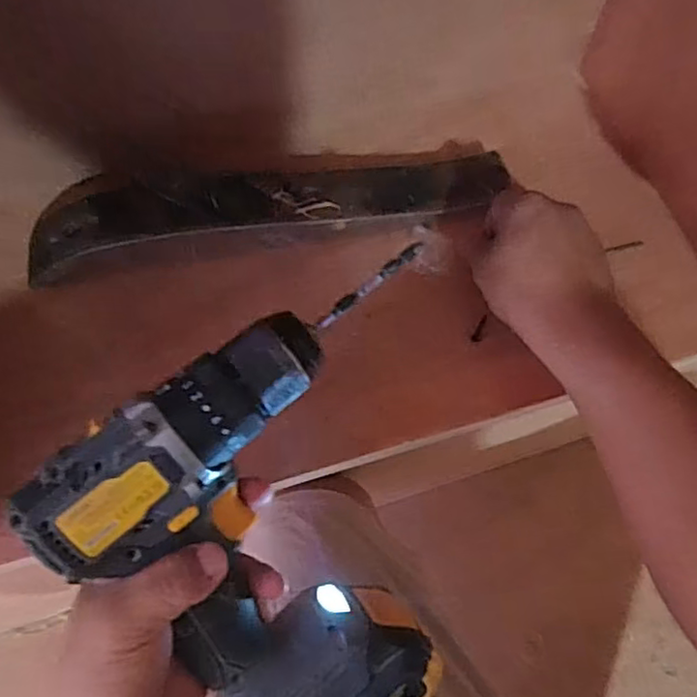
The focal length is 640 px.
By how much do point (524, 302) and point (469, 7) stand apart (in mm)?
265

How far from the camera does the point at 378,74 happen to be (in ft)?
1.711

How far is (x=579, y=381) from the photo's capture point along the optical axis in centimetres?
36.6

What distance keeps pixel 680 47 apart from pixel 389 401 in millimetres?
325

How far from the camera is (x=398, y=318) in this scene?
461mm

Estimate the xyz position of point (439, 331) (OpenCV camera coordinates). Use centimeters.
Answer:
(6.5, -1.2, 45.9)

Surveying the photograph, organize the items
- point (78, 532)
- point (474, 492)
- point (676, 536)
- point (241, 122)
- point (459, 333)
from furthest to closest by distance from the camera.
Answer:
point (474, 492), point (241, 122), point (459, 333), point (676, 536), point (78, 532)

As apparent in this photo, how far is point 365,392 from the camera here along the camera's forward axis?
0.451 m

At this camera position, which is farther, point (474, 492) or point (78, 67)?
point (474, 492)

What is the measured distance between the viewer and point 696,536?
1.025 feet

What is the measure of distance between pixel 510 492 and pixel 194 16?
591 millimetres

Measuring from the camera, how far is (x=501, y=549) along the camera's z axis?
760mm

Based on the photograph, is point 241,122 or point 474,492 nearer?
point 241,122

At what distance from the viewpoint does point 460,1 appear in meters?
0.501

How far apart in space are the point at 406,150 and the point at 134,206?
230 mm

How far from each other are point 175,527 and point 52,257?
248mm

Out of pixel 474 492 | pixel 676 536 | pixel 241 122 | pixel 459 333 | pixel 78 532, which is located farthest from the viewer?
pixel 474 492

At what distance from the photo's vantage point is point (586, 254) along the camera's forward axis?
0.394m

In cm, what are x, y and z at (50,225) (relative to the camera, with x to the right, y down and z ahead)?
(-22.2, -9.2, 47.8)

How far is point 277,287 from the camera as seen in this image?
485 millimetres

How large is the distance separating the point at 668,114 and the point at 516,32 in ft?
0.438

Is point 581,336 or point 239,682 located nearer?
point 239,682

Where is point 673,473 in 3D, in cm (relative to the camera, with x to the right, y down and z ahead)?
(16.6, 6.4, 32.6)
